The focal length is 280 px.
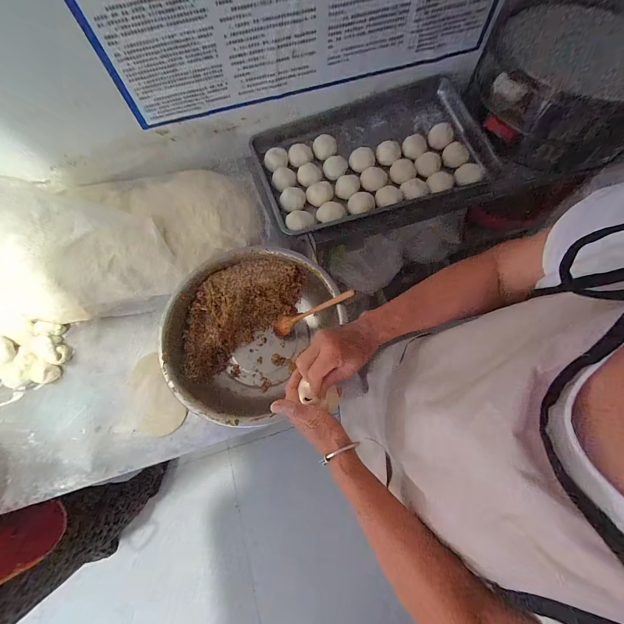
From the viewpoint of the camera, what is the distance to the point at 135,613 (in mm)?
1064

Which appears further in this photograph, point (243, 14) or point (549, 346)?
point (243, 14)

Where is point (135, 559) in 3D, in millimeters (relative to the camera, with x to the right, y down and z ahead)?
(-706, 991, 1129)

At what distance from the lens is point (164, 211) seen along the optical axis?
27.57 inches

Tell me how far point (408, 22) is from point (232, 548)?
1916 millimetres

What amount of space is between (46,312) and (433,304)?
826 mm

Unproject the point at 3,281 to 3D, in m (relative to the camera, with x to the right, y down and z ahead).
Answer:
(-0.691, -0.067, 0.632)

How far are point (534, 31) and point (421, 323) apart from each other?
993mm

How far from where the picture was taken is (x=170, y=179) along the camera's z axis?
789 mm

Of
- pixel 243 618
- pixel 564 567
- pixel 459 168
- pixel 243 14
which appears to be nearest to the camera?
pixel 564 567

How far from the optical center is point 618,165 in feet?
2.566

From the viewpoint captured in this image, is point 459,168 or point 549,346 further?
point 459,168

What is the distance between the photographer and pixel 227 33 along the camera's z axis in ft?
2.065

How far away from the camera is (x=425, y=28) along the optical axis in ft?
2.313

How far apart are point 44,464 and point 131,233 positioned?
53.1cm

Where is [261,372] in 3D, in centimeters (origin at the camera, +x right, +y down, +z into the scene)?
(-11.8, 14.2, 65.9)

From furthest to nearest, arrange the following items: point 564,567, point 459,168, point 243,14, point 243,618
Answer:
point 243,618 → point 459,168 → point 243,14 → point 564,567

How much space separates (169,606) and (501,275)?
160.7cm

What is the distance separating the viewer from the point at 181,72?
669mm

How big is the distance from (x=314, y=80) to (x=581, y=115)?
66.3 cm

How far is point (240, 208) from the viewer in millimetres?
751

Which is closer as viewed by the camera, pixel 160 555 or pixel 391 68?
pixel 391 68

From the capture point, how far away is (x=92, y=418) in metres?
0.634
